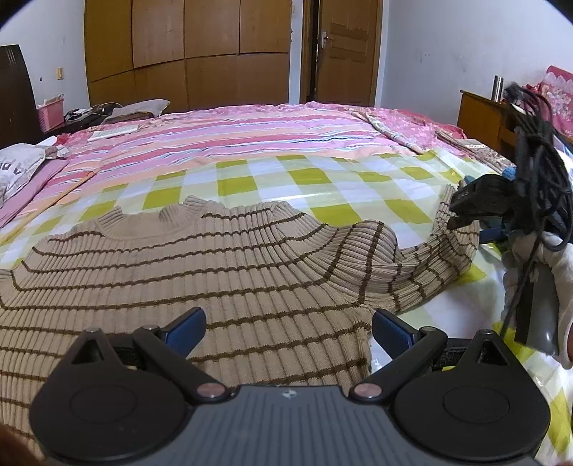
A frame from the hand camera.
Give me the range from the camera to the tan ribbed sweater at pixel (214, 272). In cm, please. Return JSON. -> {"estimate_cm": 23.4}
For this image, is the camera closer to pixel (352, 414) or not, when compared with pixel (364, 177)? Return JSON. -> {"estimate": true}
